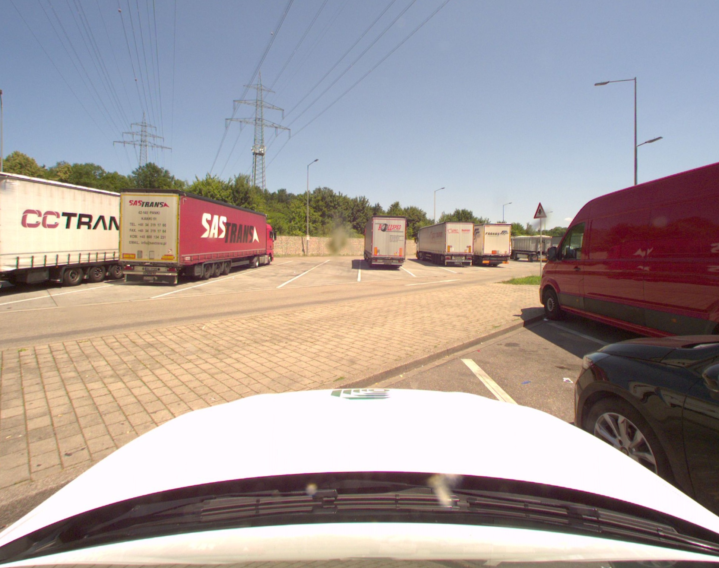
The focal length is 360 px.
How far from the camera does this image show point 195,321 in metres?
7.86

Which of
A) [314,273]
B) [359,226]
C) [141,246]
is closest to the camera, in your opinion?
[141,246]

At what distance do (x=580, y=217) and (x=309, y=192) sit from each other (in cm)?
5182

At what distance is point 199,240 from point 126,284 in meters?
3.51

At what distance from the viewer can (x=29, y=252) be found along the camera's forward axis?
12.4 m

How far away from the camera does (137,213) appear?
14.8 meters

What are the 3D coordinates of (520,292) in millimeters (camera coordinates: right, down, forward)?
(5386, 248, 12269)

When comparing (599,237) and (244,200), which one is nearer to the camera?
(599,237)

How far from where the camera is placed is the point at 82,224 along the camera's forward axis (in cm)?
1425

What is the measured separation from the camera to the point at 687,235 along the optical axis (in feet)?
14.6

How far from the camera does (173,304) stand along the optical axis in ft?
34.6

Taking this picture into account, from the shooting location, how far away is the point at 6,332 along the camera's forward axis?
690 centimetres

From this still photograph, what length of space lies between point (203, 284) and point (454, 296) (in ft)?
37.1

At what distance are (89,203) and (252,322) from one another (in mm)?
12827

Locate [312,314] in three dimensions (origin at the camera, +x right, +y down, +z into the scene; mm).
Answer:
(-1070, 640, 8072)

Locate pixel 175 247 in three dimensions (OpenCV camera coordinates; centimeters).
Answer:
(-754, -148, 1460)

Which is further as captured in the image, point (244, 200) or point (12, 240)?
point (244, 200)

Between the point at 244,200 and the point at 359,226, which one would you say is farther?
the point at 359,226

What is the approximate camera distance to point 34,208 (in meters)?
12.4

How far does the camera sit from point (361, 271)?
979 inches

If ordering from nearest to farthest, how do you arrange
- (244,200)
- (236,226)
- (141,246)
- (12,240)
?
(12,240) < (141,246) < (236,226) < (244,200)

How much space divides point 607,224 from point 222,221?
17796mm

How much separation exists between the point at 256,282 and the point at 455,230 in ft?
66.0
